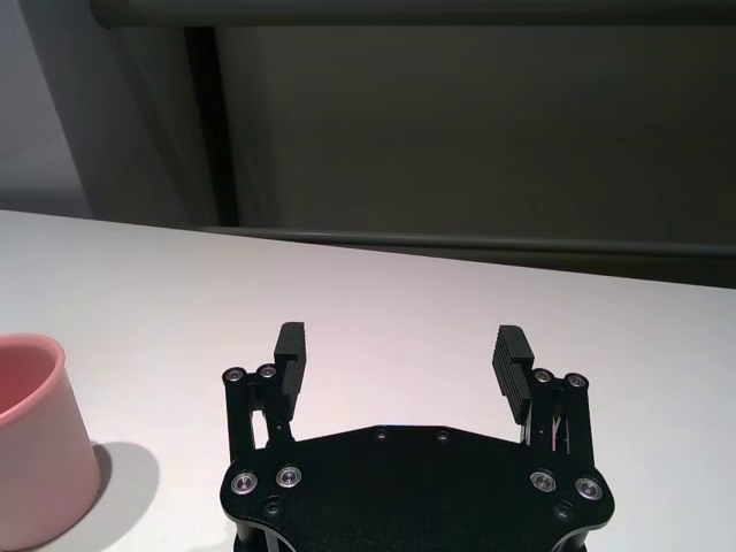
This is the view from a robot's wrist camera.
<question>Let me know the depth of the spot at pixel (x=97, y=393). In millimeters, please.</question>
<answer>301 millimeters.</answer>
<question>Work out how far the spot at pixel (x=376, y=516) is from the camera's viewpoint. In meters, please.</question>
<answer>0.096 meters.</answer>
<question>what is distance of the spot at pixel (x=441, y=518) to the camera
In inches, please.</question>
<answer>3.8 inches.</answer>
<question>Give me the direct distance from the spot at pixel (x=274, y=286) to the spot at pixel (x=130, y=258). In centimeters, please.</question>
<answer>17.1 centimeters.</answer>
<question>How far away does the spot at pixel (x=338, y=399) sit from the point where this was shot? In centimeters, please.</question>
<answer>29.7 centimeters.</answer>
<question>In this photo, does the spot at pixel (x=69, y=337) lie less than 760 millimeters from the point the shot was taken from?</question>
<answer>Yep.</answer>
